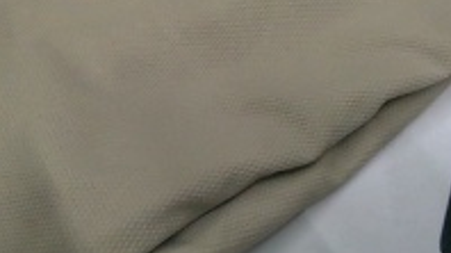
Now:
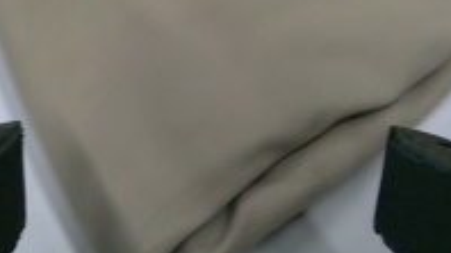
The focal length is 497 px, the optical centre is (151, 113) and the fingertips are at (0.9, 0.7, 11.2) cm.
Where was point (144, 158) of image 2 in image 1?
[58, 213]
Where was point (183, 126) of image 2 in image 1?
[100, 182]
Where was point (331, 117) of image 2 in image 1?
[250, 176]
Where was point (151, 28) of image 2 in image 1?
[81, 82]
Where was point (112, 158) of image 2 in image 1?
[27, 211]
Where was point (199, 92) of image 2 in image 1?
[120, 147]
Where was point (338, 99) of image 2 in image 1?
[258, 157]
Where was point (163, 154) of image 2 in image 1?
[77, 209]
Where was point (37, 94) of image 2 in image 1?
out of view
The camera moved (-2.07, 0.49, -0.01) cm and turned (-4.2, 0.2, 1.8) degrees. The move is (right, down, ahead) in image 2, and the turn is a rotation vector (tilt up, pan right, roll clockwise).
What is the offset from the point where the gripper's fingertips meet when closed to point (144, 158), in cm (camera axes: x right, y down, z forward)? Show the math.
In image 1: (58, 213)
Lens distortion: small
With the camera's turn undone = (58, 213) rotated by (4.2, -0.2, -1.8) degrees = (60, 178)
Shift in x = 60 - 144 = -84 px
Pixels from centre = 60 - 151 = -91 px
Depth = (focal length · move right - pixels from centre · move ahead) / shift = (497 · (-2.07) - (-91) · (-0.01)) / (-84) = (-1028.79 - 0.91) / (-84) = -1029.7 / (-84) = 12.3 cm
Right of the camera = (x - centre x) · depth / focal length = (144 - 151) · 12.3 / 497 = -0.2 cm
Down from the camera = (y - centre y) · depth / focal length = (158 - 113) · 12.3 / 497 = 1.1 cm
From the fingertips = (right, down, depth) - fingertips = (-0.2, 1.1, 12.3) - (0.9, 0.7, 11.2) = (-1.1, 0.4, 1.1) cm
Between the fingers? maybe
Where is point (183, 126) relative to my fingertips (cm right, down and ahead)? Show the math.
In image 1: (100, 182)
Lens distortion: small
With the camera's turn undone = (100, 182) rotated by (4.2, -0.2, -1.8) degrees = (100, 147)
Shift in x = 100 - 183 = -83 px
Pixels from centre = 100 - 151 = -51 px
Depth = (focal length · move right - pixels from centre · move ahead) / shift = (497 · (-2.07) - (-51) · (-0.01)) / (-83) = (-1028.79 - 0.51) / (-83) = -1029.3 / (-83) = 12.4 cm
Right of the camera = (x - centre x) · depth / focal length = (183 - 151) · 12.4 / 497 = 0.8 cm
Down from the camera = (y - centre y) · depth / focal length = (126 - 113) · 12.4 / 497 = 0.3 cm
From the fingertips = (right, down, depth) - fingertips = (0.8, 0.3, 12.4) - (0.9, 0.7, 11.2) = (-0.1, -0.4, 1.2) cm
Between the fingers? maybe
